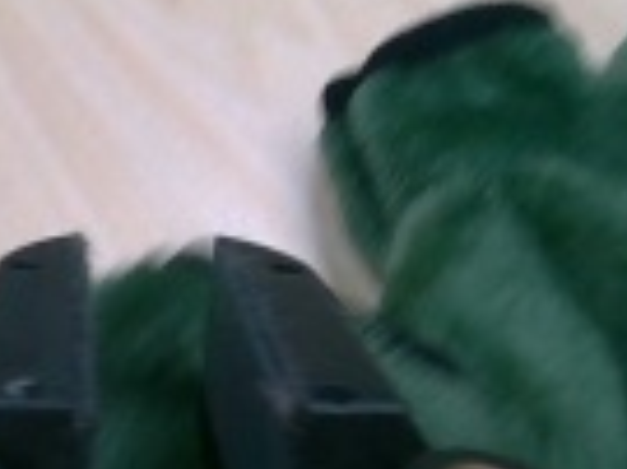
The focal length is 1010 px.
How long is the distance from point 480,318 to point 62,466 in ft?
0.344

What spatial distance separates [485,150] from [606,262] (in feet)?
0.105

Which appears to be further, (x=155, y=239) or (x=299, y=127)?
(x=299, y=127)

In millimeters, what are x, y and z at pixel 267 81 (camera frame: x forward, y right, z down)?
(252, -12, -37)

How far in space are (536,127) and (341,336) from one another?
12.2 centimetres

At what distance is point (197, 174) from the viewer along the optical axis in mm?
233

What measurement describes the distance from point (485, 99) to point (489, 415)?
7.0 centimetres

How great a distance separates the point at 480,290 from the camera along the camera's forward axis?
17.0 cm

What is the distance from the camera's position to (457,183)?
7.42 inches

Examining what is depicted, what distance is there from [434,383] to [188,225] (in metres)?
0.083

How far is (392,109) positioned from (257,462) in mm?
134

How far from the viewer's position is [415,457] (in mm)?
75

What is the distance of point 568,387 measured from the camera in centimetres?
16.3

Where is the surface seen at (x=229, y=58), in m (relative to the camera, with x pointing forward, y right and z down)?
(0.255, -0.021, -0.044)

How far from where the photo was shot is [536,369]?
6.43 inches

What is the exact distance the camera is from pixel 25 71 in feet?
0.818

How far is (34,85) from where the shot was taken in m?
0.247

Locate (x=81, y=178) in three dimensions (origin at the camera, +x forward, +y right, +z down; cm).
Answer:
(23.0, -5.3, -1.3)

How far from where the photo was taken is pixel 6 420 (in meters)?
0.070
